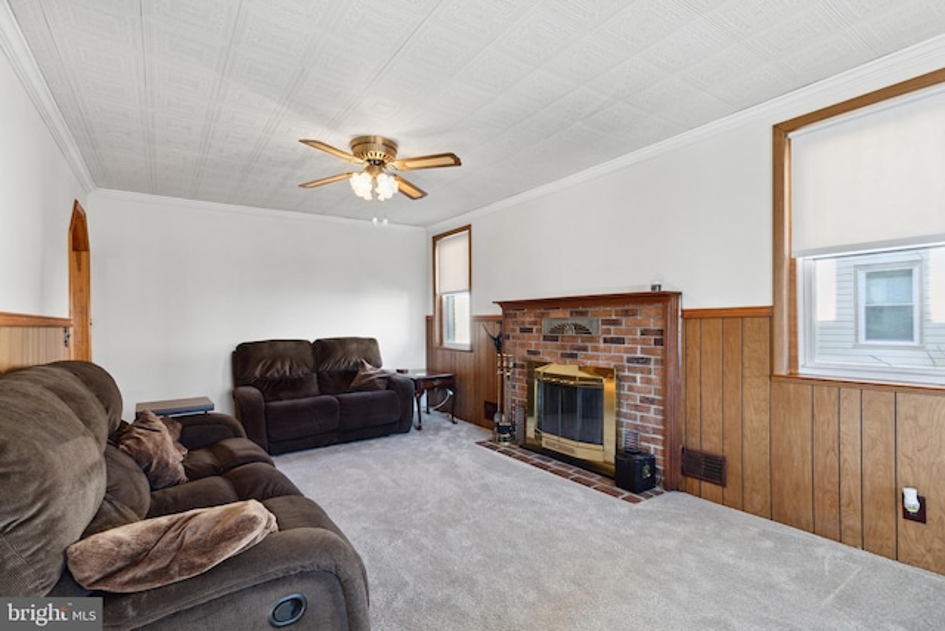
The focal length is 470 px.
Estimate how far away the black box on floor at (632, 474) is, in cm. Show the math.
Endpoints: (634, 449), (634, 494)
Physical size ≈ 31.2 cm
Size in pixels = 494 - 449 = 45 px
Distance = focal length × physical size / size in pixels = 470 × 31.2 / 45 = 325.9 cm
